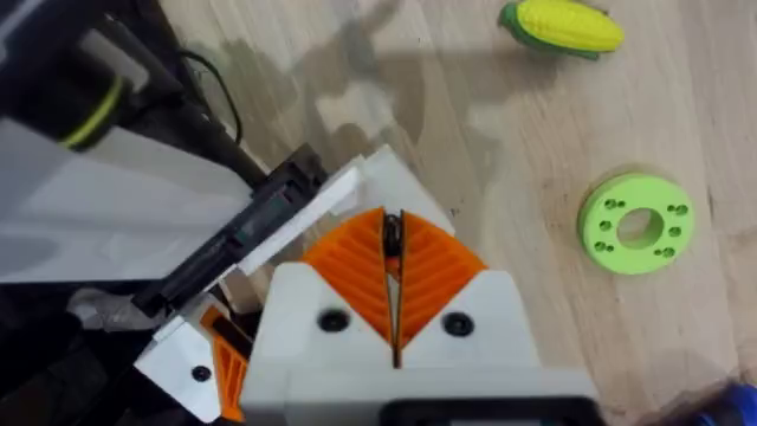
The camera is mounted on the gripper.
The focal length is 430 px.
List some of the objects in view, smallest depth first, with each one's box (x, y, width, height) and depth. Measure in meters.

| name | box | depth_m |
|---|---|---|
| yellow toy corn | [500, 0, 125, 59] | 0.309 |
| green round disc | [578, 173, 116, 102] | 0.370 |

